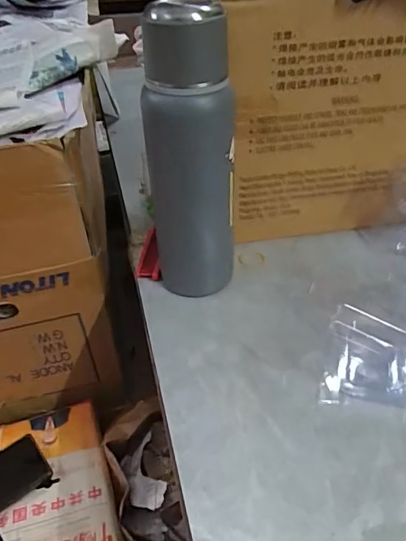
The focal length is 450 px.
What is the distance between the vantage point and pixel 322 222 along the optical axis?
579 mm

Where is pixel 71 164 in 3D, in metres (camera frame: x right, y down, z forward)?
(-0.145, -0.116, 0.501)

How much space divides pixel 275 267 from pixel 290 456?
0.760 ft

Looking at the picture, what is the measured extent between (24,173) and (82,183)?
0.212ft

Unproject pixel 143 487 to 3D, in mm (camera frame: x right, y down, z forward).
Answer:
(-83, 303, 627)

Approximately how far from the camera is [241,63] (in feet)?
1.458

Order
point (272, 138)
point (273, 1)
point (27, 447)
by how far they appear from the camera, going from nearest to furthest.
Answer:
point (273, 1) < point (272, 138) < point (27, 447)

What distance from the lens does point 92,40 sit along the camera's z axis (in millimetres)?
709

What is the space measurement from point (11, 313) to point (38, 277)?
0.069 metres

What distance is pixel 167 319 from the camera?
0.482 meters

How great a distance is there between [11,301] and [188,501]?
0.373 m

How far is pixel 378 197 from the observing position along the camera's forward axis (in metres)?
0.563

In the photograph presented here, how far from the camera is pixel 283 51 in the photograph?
0.445 metres

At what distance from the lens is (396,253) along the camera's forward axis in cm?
53.5

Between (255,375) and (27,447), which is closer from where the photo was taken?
(255,375)

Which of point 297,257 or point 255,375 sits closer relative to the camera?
point 255,375

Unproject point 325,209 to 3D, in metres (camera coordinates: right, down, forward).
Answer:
(0.155, -0.077, 0.567)

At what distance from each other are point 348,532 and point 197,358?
0.629 ft

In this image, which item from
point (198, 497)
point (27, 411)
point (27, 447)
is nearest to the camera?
point (198, 497)

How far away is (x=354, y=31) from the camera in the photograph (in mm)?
443

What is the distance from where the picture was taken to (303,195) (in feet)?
1.812

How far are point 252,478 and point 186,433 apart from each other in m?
0.064
